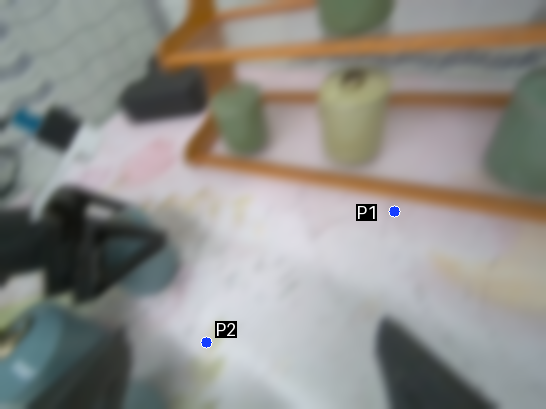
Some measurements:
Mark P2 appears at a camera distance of 26.6 cm.
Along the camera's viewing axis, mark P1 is 31.5 cm out.
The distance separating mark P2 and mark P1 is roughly 25.0 cm.
